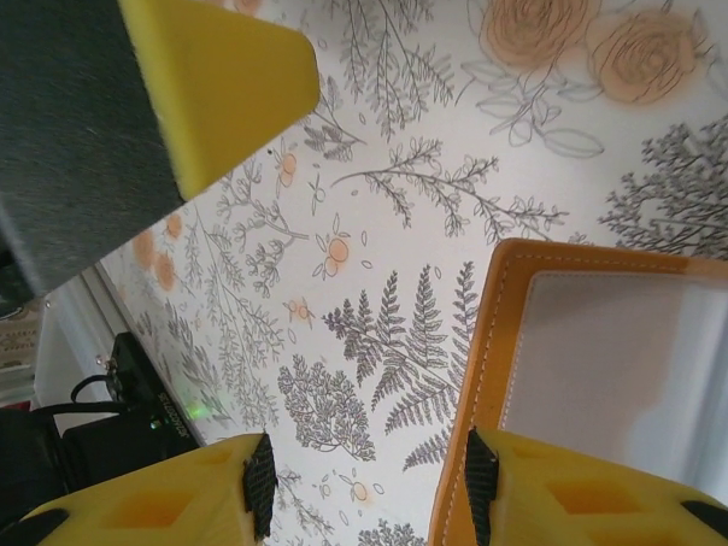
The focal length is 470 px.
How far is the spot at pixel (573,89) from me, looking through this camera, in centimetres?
15.5 cm.

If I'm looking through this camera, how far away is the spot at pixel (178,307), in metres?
0.348 m.

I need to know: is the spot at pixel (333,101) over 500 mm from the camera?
No.

